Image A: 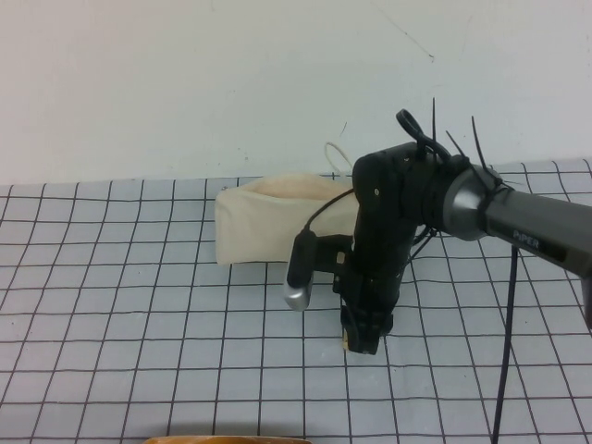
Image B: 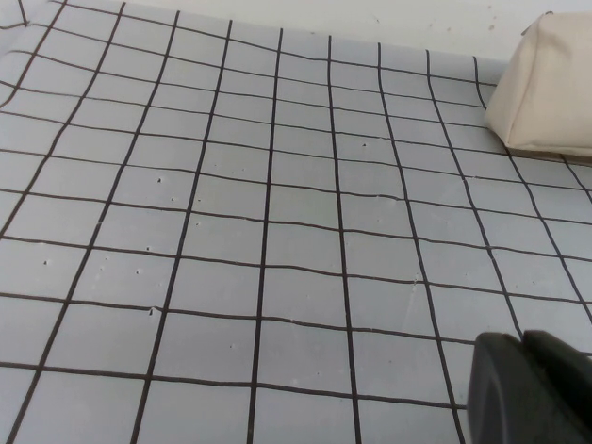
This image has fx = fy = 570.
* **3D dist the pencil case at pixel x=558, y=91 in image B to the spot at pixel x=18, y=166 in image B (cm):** 45.8
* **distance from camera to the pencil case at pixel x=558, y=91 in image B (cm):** 52.4
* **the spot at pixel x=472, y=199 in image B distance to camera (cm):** 51.2
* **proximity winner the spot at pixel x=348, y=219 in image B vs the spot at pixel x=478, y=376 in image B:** spot at pixel x=478, y=376 in image B
